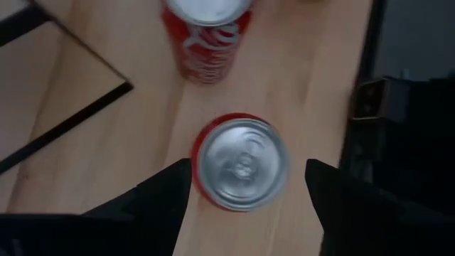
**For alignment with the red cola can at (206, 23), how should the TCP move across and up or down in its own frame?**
left 2.4 centimeters, up 6.9 centimeters

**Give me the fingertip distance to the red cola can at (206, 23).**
9.3 centimeters

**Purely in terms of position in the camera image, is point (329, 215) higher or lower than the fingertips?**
lower

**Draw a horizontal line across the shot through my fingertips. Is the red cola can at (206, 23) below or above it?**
above

